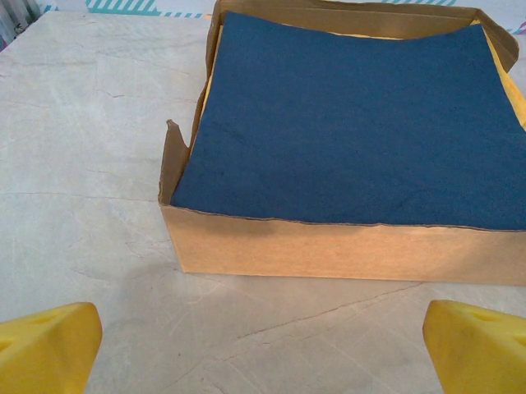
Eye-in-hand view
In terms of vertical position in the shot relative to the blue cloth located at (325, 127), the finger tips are further down.
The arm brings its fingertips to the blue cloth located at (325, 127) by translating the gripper 40 mm right, 25 mm up and 125 mm forward.
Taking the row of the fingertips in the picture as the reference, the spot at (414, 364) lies below it.
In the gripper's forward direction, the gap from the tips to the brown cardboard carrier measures 47 mm.
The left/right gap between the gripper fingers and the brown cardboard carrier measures 18 mm left.
